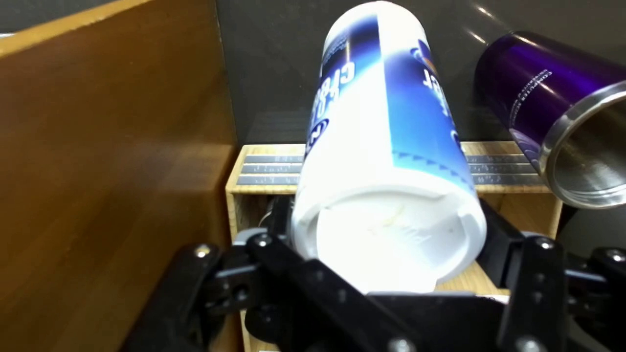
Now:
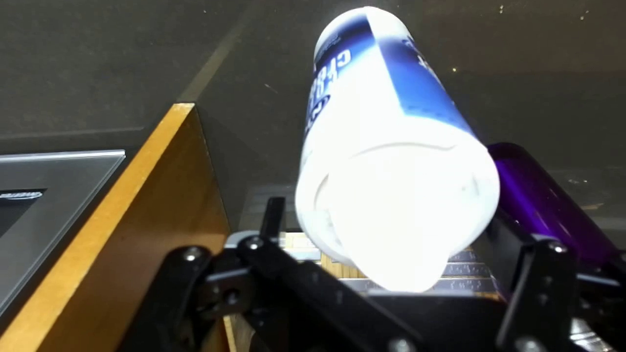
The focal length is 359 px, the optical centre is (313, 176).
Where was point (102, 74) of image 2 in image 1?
out of view
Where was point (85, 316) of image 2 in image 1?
[99, 62]
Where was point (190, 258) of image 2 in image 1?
on the gripper
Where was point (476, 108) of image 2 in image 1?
out of view
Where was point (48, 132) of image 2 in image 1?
[58, 14]
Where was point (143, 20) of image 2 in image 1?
out of view
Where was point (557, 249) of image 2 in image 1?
on the gripper
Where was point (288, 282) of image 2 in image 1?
on the gripper
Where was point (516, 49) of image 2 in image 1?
out of view
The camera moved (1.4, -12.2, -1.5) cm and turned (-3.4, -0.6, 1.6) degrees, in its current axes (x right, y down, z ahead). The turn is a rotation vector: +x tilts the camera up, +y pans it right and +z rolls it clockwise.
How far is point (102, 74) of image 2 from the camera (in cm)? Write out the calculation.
Same point in image 1: out of view, so can't triangulate
Depth ≈ 30.4 cm
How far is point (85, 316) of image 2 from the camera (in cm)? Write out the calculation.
Same point in image 1: (99, 62)
Lens distortion: small
With the camera's turn undone = (99, 62) rotated by (3.4, 0.6, -1.6) degrees = (96, 45)
Disparity in y = 45 - 316 = -271 px
Pixels from centre = 45 - 176 = -131 px
Depth = (focal length * move down - pixels from centre * move ahead) / disparity = (359 * (-12.2) - (-131) * (-1.5)) / (-271) = (-4379.8 - 196.5) / (-271) = -4576.3 / (-271) = 16.9 cm
